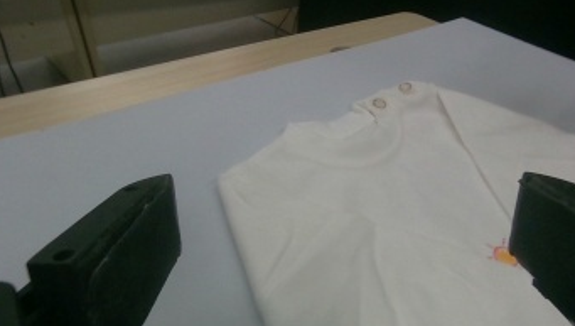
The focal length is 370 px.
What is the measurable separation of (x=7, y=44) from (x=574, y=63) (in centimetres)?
140.5

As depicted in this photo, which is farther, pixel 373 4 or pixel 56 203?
pixel 373 4

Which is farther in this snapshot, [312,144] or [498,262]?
[312,144]

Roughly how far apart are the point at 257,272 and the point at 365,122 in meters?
0.173

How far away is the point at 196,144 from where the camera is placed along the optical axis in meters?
0.275

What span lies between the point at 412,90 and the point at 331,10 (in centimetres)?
101.3

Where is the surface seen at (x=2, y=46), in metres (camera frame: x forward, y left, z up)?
(1.121, 0.837, 0.343)

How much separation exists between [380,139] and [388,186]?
0.056 metres

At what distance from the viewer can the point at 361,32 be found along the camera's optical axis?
54.8cm

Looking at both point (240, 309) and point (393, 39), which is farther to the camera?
point (393, 39)

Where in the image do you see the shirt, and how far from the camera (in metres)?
(420,157), 0.287 metres

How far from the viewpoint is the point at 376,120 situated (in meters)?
0.320

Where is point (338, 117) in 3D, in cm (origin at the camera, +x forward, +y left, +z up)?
(31.7, -4.4, 4.0)

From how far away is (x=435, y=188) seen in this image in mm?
261

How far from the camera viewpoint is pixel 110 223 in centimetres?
7.0

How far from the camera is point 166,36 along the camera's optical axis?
66.24 inches

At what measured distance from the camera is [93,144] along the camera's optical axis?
270mm

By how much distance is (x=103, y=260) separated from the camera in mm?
64
